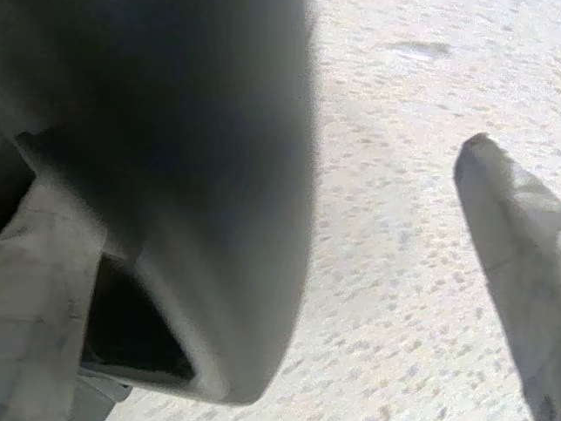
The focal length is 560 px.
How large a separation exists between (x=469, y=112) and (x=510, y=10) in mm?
73

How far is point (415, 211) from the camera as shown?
0.801 ft

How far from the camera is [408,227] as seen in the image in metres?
0.241

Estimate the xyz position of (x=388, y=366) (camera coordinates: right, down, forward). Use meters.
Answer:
(0.040, 0.058, 0.215)

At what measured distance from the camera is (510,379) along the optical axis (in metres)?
0.215

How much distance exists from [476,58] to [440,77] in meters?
0.022

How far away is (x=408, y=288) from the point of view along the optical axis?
0.229 meters

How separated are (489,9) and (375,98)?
8.7cm

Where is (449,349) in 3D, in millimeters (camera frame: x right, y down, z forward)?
(64, 52, 219)

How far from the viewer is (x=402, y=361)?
8.51 inches

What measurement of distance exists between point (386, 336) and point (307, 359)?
32 mm

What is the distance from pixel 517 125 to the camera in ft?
0.872

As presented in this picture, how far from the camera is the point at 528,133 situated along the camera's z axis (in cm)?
26.4

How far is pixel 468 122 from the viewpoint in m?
0.265

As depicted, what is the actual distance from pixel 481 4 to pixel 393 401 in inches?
8.24

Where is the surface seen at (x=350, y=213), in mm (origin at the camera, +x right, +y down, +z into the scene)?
(29, 1, 242)

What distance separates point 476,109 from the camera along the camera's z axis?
0.882 ft

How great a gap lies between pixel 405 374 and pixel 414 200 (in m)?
0.073
